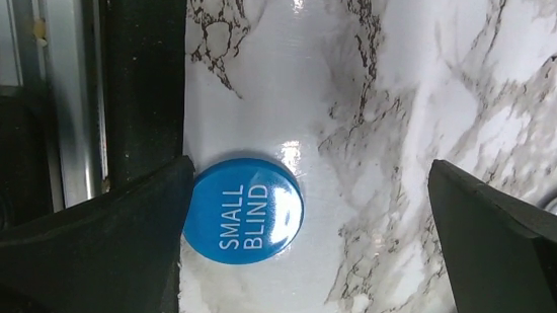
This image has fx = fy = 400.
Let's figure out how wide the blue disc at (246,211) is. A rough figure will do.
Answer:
My estimate is 5 centimetres.
